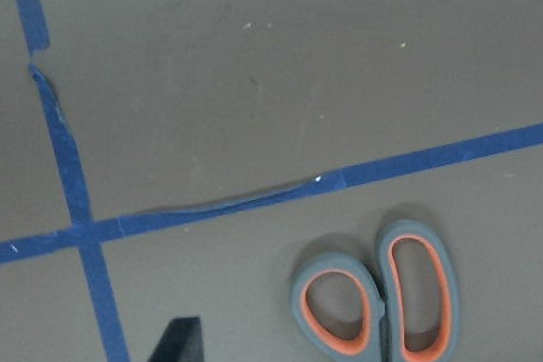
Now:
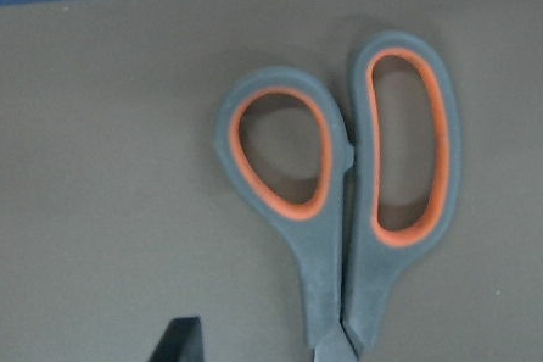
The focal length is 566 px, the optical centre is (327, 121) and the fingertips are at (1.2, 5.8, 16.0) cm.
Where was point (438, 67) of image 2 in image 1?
[437, 242]
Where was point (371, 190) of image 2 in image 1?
[399, 329]
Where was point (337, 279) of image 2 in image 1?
out of view
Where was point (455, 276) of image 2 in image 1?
out of view
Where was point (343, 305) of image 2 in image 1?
out of view
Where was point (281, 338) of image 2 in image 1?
out of view
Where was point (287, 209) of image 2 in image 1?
[344, 348]
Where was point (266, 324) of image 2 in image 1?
out of view
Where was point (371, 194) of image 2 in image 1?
[399, 332]
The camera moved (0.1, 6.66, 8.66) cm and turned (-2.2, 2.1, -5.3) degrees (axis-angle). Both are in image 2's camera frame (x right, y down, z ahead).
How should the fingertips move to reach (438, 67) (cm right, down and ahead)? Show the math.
In image 1: (437, 242)
Lens distortion: small
Without the rotation = (437, 242) rotated by (2.2, -2.1, 5.3) degrees = (404, 227)
Disparity in y = 227 - 67 = 160 px
Pixels from centre = 227 - 121 = 106 px
Depth = (focal length × move down - pixels from centre × move ahead) / disparity = (566 × 6.66 - 106 × 8.66) / 160 = (3769.56 - 917.96) / 160 = 2851.6 / 160 = 17.8 cm
Right of the camera = (x - centre x) × depth / focal length = (438 - 327) × 17.8 / 566 = 3.5 cm
Down from the camera = (y - centre y) × depth / focal length = (67 - 121) × 17.8 / 566 = -1.7 cm
Offset = (right, down, depth) - fingertips = (3.5, -1.7, 17.8) - (1.2, 5.8, 16.0) = (2.3, -7.5, 1.8) cm
If I closed now, would that point be between the fingertips? no
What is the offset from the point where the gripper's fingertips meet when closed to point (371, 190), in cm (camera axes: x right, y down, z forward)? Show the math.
In image 1: (399, 329)
Lens distortion: small
Without the rotation = (399, 329) rotated by (2.2, -2.1, 5.3) degrees = (359, 309)
Disparity in y = 309 - 190 = 119 px
Pixels from centre = 309 - 121 = 188 px
Depth = (focal length × move down - pixels from centre × move ahead) / disparity = (566 × 6.66 - 188 × 8.66) / 119 = (3769.56 - 1628.08) / 119 = 2141.48 / 119 = 18.0 cm
Right of the camera = (x - centre x) × depth / focal length = (371 - 327) × 18.0 / 566 = 1.4 cm
Down from the camera = (y - centre y) × depth / focal length = (190 - 121) × 18.0 / 566 = 2.2 cm
Offset = (right, down, depth) - fingertips = (1.4, 2.2, 18.0) - (1.2, 5.8, 16.0) = (0.2, -3.6, 2.0) cm
If I closed now, would that point be between the fingertips? no
